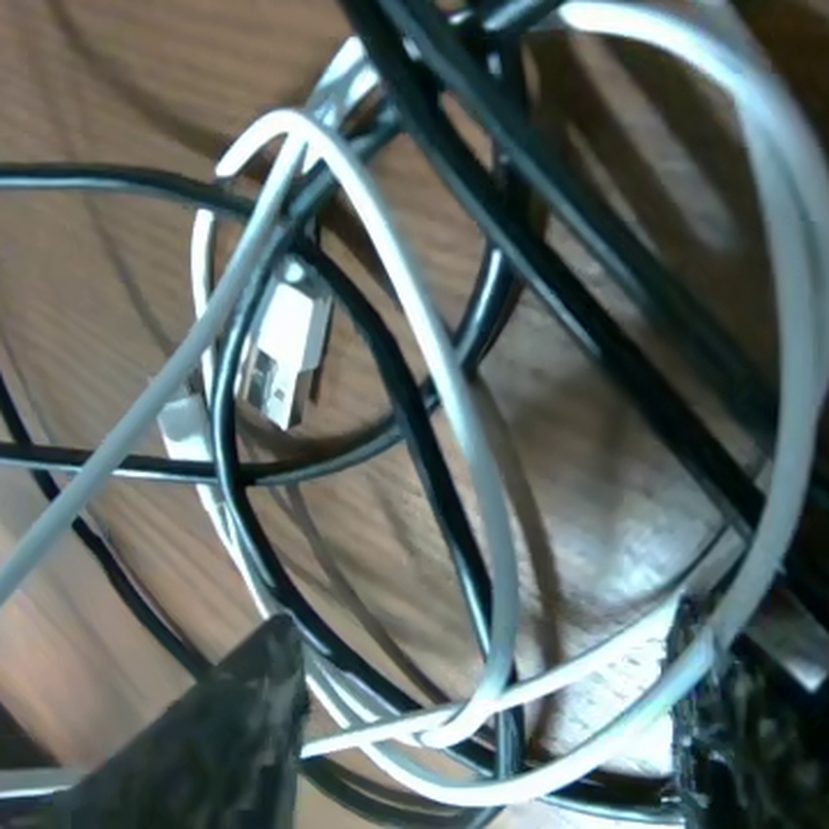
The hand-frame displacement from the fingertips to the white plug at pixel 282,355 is 32 millimetres to the left, 26 millimetres up and 48 millimetres forward.
